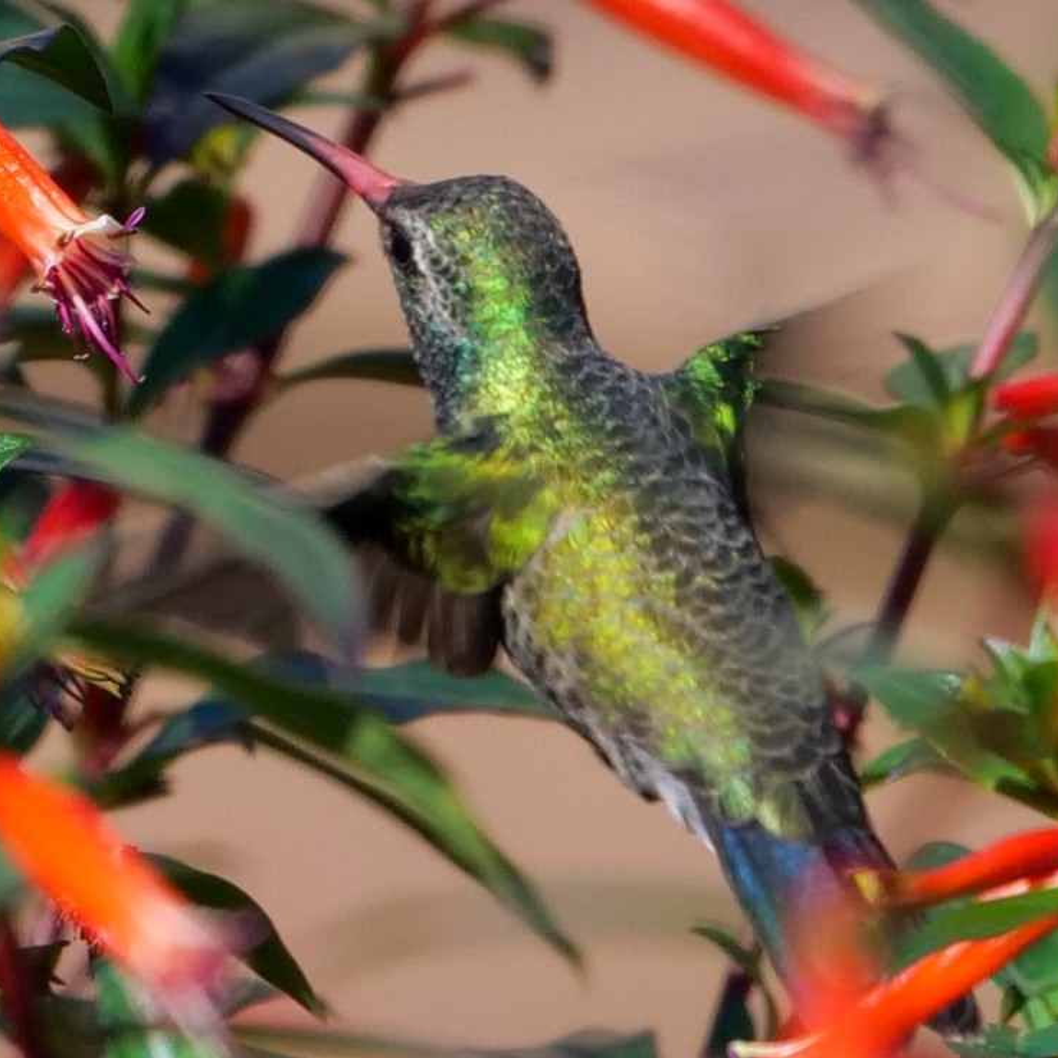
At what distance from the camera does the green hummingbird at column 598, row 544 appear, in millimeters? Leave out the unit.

300

